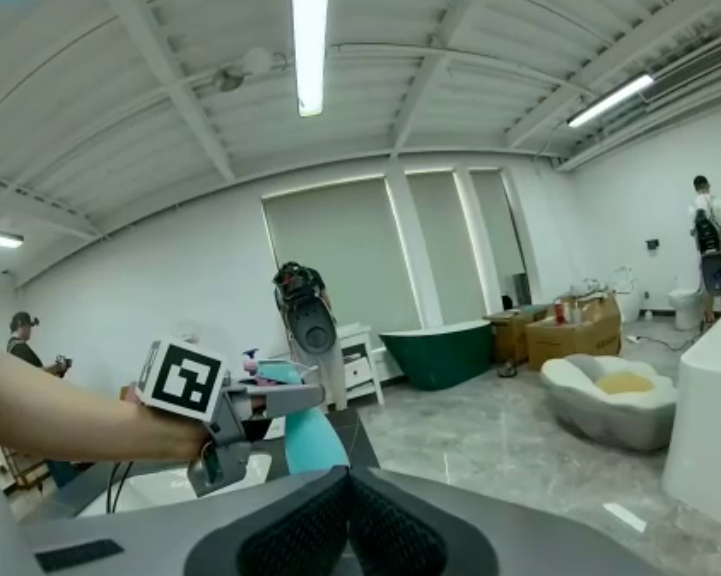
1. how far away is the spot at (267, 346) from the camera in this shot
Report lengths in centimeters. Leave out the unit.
272.0
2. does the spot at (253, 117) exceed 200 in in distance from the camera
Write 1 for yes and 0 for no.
0
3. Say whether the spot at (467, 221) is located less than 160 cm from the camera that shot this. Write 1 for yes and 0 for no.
0
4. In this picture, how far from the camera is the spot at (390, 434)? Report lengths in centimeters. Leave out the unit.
177.3
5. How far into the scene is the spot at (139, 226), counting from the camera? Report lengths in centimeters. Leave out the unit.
257.6
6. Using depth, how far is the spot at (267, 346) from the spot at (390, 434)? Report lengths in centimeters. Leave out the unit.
167.2
